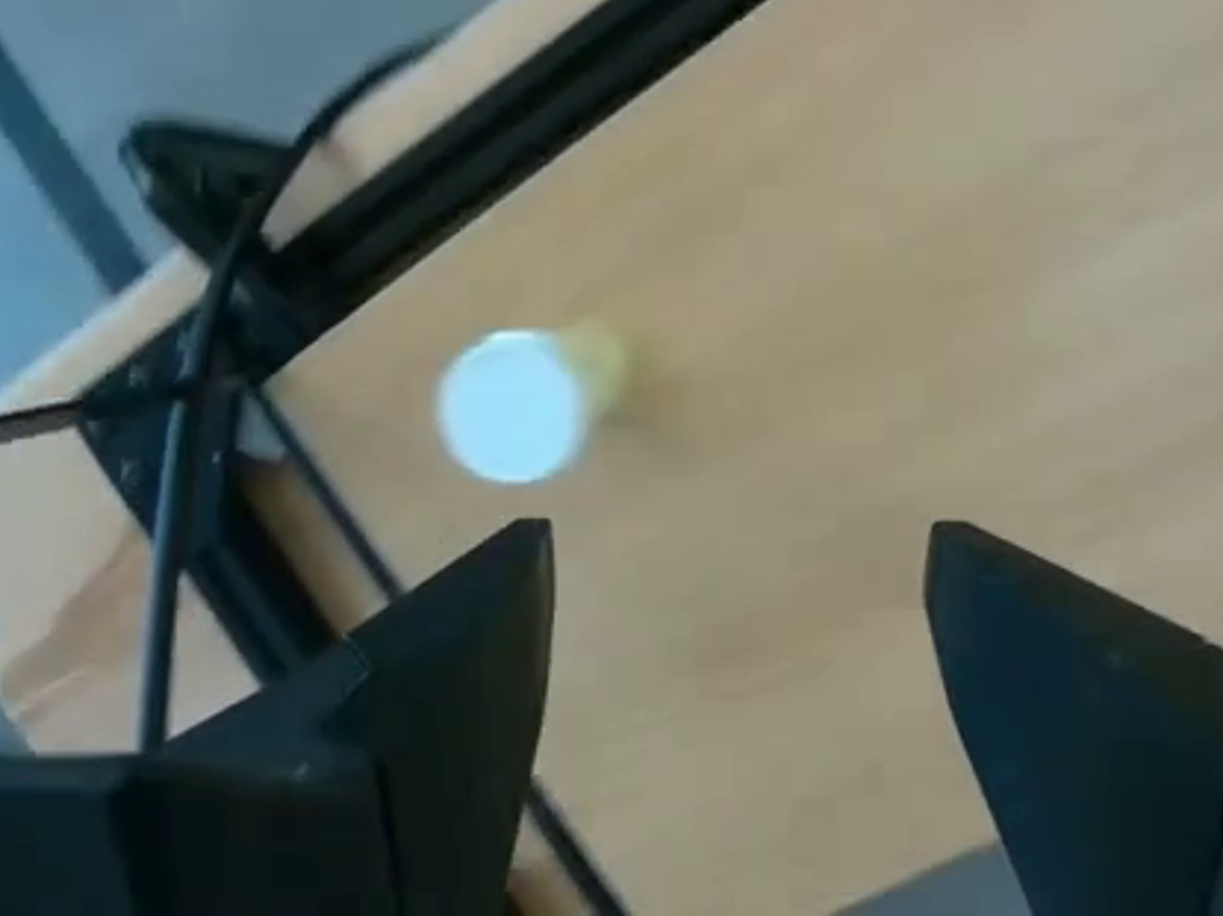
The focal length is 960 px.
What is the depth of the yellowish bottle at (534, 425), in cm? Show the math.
Real span ≈ 2.7 cm
Edges: (528, 331), (538, 481)
Span in the image = sqrt((538 - 528)^2 + (481 - 331)^2) = 150 px
Distance = focal length * real span / span in the image = 960 * 2.7 / 150 = 17.3 cm
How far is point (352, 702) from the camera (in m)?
0.065
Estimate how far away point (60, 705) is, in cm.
34.0
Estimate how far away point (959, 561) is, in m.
0.096
